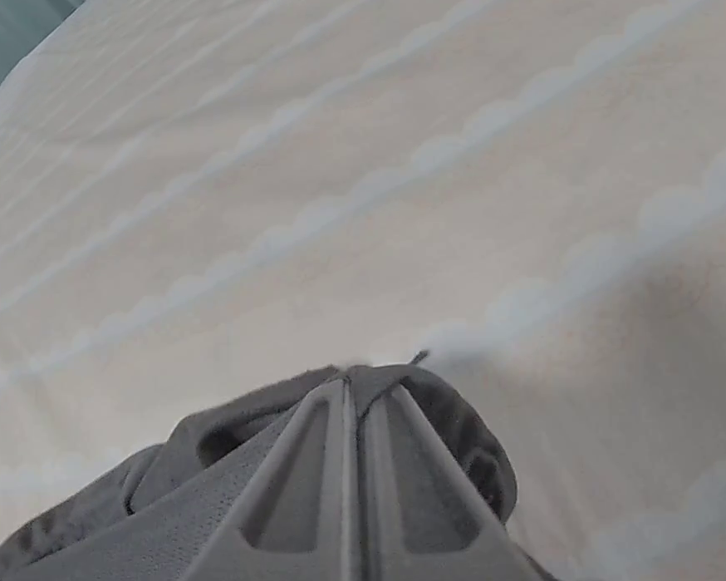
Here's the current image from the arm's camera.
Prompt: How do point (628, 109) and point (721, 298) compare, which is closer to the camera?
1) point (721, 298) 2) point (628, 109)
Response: 1

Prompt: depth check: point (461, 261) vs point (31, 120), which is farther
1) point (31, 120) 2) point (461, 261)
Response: 1

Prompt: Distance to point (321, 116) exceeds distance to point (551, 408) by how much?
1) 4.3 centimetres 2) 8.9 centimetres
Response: 2

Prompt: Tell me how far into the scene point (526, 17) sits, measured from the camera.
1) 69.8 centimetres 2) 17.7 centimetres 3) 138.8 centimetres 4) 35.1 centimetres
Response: 2

